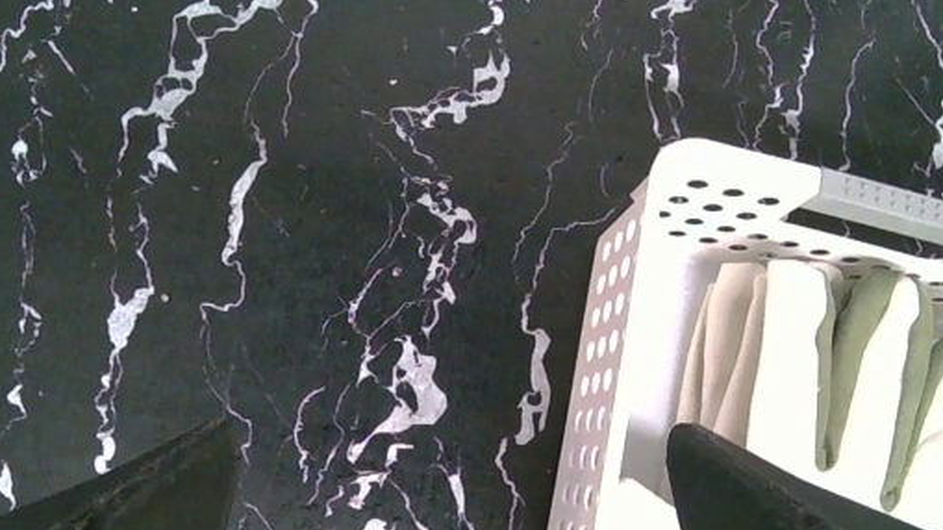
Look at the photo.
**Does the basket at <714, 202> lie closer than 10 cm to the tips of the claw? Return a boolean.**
False

